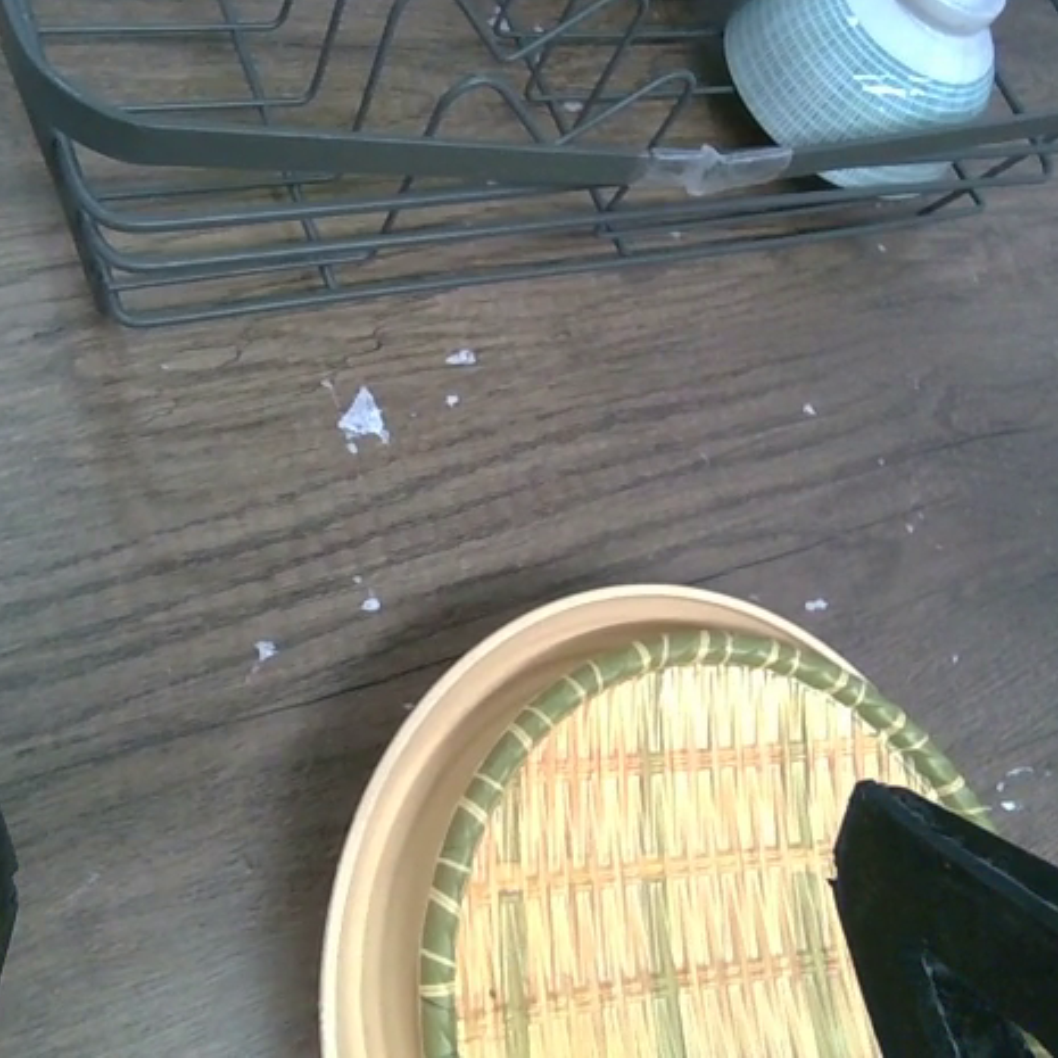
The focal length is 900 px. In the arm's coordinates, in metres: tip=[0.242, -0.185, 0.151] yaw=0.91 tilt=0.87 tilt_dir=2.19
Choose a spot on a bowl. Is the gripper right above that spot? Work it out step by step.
Bowl: pixel (372, 1006)
Where the gripper would land: (240, 869)
Gap right in the image: about 0.028 m
Gap up in the image: about -0.029 m
Image right, in the arm's axes = (cos(yaw), sin(yaw)) = (cos(0.91), sin(0.91)) = (0.614, 0.790)
Image up, in the arm's axes = (-sin(yaw), cos(yaw)) = (-0.790, 0.614)
Move = gap right * image right + gap up * image up = 0.028 * (0.614, 0.790) + (-0.029) * (-0.790, 0.614) = (0.040, 0.004) m
New position = tip + move = (0.242, -0.185) + (0.040, 0.004) = (0.282, -0.181) m
Length of the move = sqrt(0.040^2 + 0.004^2) = 0.040 m
Lined up (within 0.02 m)? 0.040 >= 0.02, so no
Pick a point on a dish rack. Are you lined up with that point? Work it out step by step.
Dish rack: pixel (269, 137)
Where the gripper would land: (240, 869)
Gap right in the image: about -0.018 m (as if seen from straight overhead; perspective puts the point's pixel right of the landing spot)
Gap up in the image: about 0.120 m
Image right, in the arm's axes = (cos(yaw), sin(yaw)) = (cos(0.91), sin(0.91)) = (0.614, 0.790)
Image up, in the arm's axes = (-sin(yaw), cos(yaw)) = (-0.790, 0.614)
Move = gap right * image right + gap up * image up = -0.018 * (0.614, 0.790) + 0.120 * (-0.790, 0.614) = (-0.106, 0.059) m
New position = tip + move = (0.242, -0.185) + (-0.106, 0.059) = (0.136, -0.126) m
Length of the move = sqrt((-0.106)^2 + 0.059^2) = 0.121 m
Lined up (within 0.02 m)? 0.121 >= 0.02, so no
